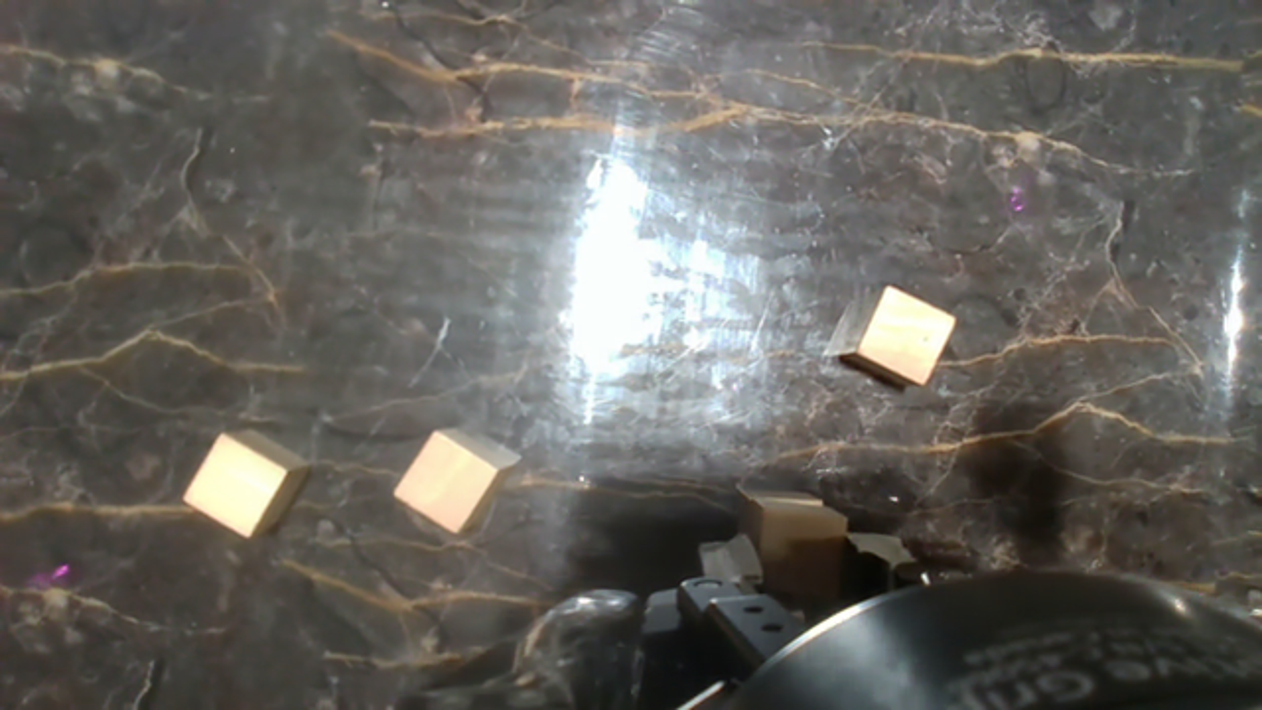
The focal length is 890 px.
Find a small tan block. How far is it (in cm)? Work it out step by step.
Location: (892, 334)
Endpoints: (874, 372), (909, 297)
Apparent size = sqrt((909 - 874)**2 + (372 - 297)**2) = 83 px
Real size ~ 2.1 cm
Distance from the camera = focal length * real size / apparent size = 890 * 2.1 / 83 = 22.5 cm
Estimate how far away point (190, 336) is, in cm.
24.7
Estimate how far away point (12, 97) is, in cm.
24.8
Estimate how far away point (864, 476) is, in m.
0.248
